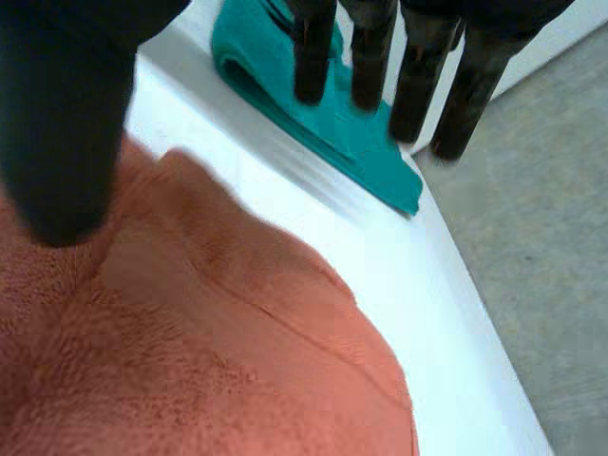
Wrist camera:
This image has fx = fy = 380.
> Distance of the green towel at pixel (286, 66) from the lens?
Approximately 41.5 cm
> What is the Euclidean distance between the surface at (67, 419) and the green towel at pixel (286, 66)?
Approximately 38.7 cm
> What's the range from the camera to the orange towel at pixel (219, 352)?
Approximately 16.4 cm
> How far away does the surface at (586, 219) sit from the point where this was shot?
Approximately 59.2 cm
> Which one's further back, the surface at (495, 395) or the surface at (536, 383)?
The surface at (536, 383)
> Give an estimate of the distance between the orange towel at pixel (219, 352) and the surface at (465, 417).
Approximately 27.2 cm
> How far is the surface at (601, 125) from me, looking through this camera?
Approximately 63.6 cm
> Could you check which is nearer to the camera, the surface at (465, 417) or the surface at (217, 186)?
The surface at (217, 186)
